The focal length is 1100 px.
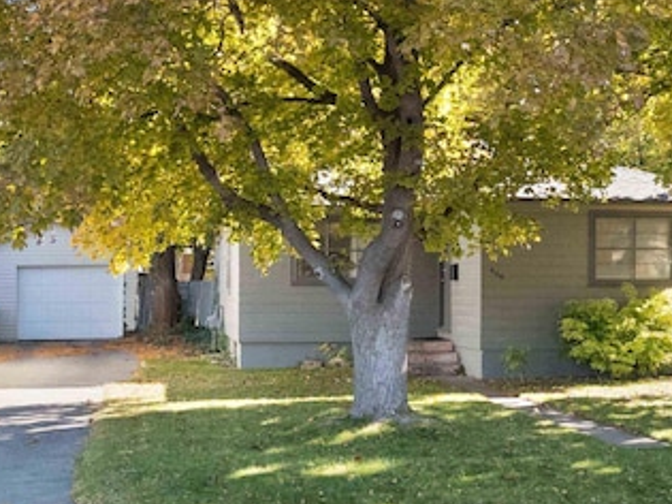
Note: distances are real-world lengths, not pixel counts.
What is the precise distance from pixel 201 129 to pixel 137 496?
12.6 feet

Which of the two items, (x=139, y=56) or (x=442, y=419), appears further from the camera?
(x=442, y=419)

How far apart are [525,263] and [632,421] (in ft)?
18.8

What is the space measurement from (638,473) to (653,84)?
4536 mm

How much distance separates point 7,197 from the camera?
9620mm

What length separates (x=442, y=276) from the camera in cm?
2067

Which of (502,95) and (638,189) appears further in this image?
(638,189)

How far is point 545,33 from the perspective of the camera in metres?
8.73

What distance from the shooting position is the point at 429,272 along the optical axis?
68.0ft

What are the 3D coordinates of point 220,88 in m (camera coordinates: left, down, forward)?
(1.07, -1.53, 10.57)

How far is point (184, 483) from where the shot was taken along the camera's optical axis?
917 cm

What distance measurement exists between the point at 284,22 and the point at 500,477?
4.46m

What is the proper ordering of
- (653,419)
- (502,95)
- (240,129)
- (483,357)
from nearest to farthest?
1. (502,95)
2. (240,129)
3. (653,419)
4. (483,357)

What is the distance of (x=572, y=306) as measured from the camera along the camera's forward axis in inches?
700

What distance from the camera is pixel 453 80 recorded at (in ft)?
42.8

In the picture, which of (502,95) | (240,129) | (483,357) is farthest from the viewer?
(483,357)

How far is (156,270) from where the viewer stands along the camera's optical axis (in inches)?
1250

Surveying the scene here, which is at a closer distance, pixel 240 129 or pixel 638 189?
pixel 240 129

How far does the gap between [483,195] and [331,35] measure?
2849 mm

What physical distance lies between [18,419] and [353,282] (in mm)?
5053

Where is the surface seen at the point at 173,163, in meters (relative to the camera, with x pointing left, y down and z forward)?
(1.64, -0.90, 11.50)

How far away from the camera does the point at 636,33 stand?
8.40m

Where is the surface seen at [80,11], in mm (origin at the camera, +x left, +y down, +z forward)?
(1902, -1795, 8560)
